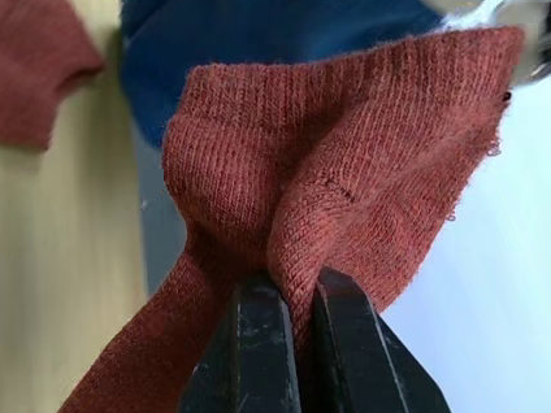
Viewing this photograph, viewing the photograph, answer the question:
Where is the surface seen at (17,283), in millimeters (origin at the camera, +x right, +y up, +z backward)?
(-116, -35, -219)

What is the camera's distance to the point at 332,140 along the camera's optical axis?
0.098m

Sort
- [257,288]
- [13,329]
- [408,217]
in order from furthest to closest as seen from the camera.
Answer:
[13,329]
[408,217]
[257,288]

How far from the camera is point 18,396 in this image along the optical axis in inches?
8.17

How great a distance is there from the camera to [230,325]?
0.235 feet

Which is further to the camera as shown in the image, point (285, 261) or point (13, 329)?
point (13, 329)

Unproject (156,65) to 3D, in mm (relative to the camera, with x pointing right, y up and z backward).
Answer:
(-63, 75, -269)

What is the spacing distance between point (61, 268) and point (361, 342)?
20.6cm

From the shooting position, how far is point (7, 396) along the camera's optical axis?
20.3 centimetres

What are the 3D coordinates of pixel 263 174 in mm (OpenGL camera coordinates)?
(-3, 7, -106)

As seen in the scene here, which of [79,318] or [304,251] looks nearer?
[304,251]

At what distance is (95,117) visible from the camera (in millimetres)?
275

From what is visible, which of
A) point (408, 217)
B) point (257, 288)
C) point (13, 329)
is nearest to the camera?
point (257, 288)

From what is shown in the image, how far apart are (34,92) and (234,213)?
0.184m

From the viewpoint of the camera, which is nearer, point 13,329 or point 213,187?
point 213,187

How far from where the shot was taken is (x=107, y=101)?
0.285 metres

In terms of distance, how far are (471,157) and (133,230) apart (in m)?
0.211

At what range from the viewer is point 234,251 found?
10.4cm

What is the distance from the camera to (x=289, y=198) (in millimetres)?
94

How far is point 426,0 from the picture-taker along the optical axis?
177mm

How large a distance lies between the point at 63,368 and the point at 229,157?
0.173 meters

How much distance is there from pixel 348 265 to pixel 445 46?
1.81 inches
